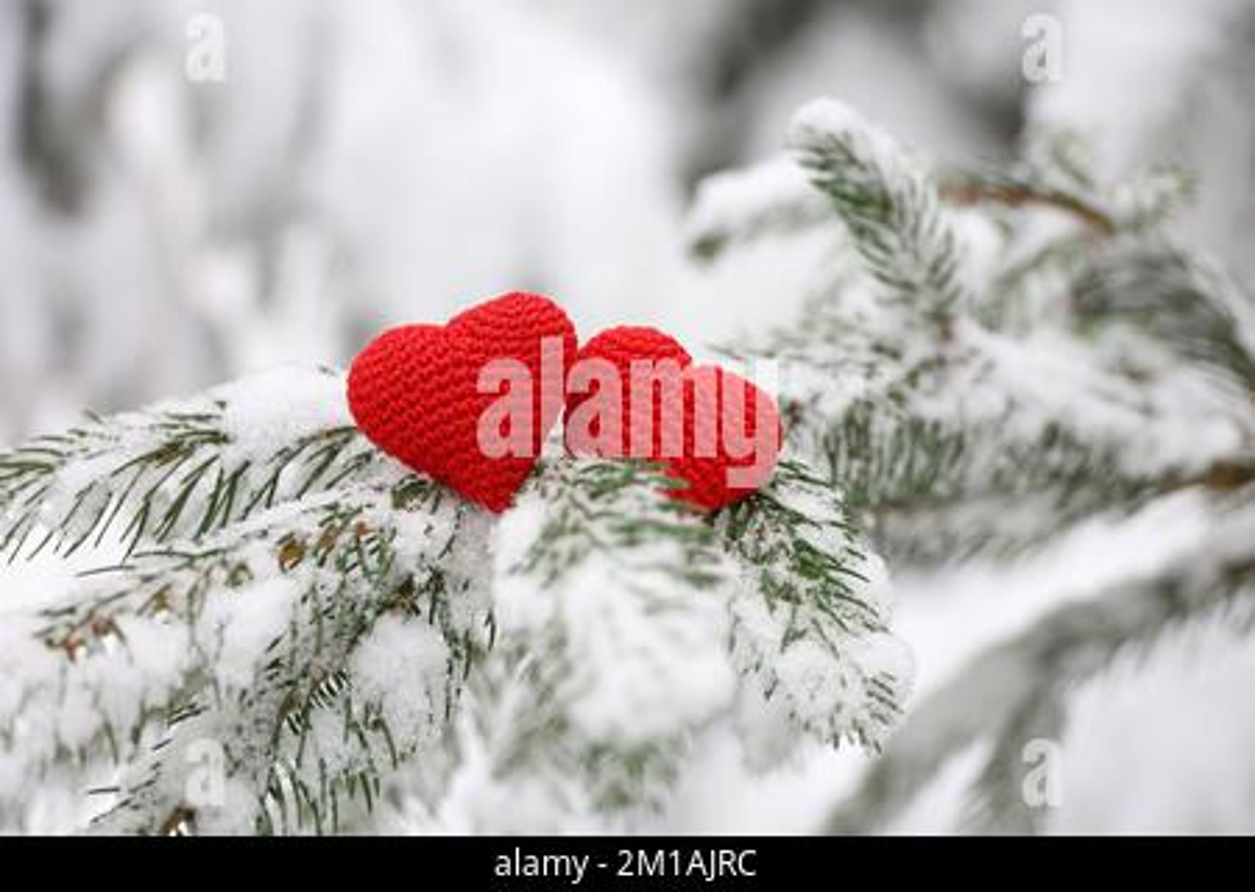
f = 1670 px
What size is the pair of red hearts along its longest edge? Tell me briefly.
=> Taking its longest dimension, the pair of red hearts measures about 11.2 centimeters.
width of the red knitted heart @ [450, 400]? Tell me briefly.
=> The red knitted heart @ [450, 400] has a width of 5.8 centimeters.
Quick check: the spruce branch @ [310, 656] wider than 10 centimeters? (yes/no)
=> no
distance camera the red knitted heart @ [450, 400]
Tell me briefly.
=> The red knitted heart @ [450, 400] lies at roughly 43.0 centimeters from the camera.
